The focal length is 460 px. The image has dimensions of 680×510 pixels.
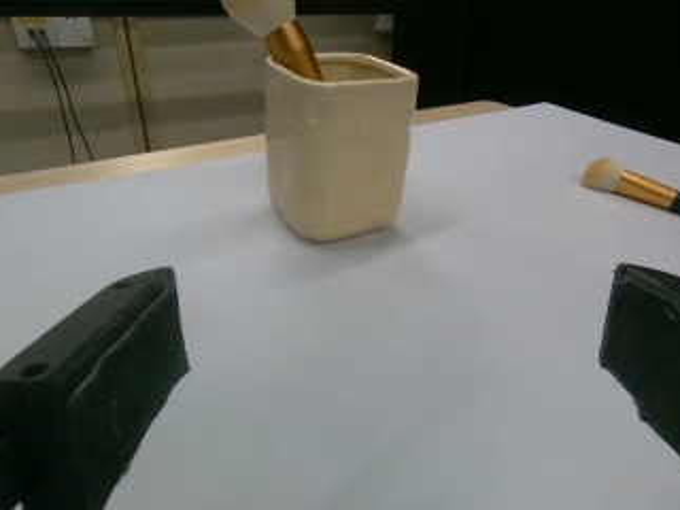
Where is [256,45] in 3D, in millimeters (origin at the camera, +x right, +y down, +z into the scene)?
(-276, -688, 1515)

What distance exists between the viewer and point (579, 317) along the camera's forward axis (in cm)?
26.9

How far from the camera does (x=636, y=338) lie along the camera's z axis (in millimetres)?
81

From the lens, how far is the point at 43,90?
3.958 ft

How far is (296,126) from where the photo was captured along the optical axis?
0.274m

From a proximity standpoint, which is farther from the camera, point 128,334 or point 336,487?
point 336,487

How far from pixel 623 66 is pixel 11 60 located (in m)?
1.468

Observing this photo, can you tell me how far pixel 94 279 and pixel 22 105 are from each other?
1212mm

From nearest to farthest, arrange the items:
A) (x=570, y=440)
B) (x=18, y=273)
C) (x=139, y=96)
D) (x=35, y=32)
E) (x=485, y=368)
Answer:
(x=570, y=440) < (x=485, y=368) < (x=18, y=273) < (x=35, y=32) < (x=139, y=96)

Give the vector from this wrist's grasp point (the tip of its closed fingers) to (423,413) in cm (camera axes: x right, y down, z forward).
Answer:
(2.6, 6.4, 9.3)

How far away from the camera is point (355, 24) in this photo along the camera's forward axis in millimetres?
1704

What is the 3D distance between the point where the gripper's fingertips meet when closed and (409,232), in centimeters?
23.2

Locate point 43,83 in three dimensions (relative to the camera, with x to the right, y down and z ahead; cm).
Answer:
(-77.0, -44.4, 120.0)

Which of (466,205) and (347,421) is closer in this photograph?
(347,421)

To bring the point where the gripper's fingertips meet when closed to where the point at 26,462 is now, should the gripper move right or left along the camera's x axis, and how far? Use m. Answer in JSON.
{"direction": "left", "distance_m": 0.052}

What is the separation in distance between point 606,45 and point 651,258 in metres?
0.978

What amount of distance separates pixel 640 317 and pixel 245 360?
0.183m

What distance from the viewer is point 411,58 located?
140.9cm

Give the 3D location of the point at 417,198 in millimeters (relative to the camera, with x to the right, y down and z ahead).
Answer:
(65, -47, 389)

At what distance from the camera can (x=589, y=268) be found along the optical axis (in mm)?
312

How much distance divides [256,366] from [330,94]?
0.151 metres

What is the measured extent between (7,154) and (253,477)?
1392 mm

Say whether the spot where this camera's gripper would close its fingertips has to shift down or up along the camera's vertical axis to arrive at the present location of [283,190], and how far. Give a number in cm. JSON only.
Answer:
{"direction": "up", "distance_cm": 5.2}

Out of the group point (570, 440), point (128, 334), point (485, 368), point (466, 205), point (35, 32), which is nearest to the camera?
point (128, 334)

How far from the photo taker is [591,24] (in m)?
1.088

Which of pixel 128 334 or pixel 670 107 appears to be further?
pixel 670 107

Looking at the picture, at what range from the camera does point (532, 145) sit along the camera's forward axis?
0.519 m
